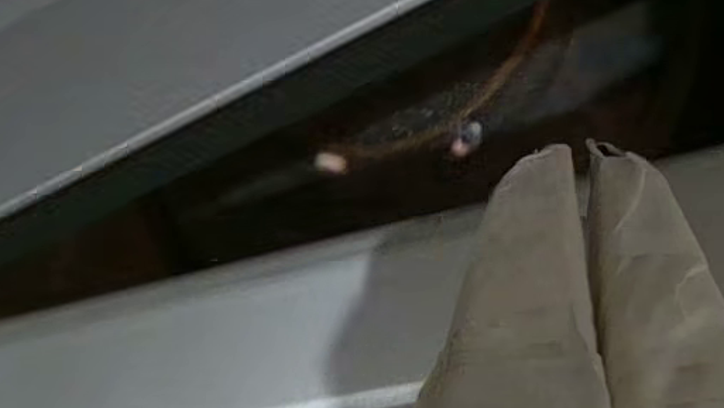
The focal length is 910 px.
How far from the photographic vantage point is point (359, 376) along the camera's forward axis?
0.145 meters

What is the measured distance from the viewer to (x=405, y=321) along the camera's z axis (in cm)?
14.3

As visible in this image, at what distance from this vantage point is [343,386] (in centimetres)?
14.5

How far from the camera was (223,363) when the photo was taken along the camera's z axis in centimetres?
15.8

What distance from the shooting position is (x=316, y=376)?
0.148m

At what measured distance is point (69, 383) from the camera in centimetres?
17.9

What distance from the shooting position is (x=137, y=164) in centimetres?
17.4
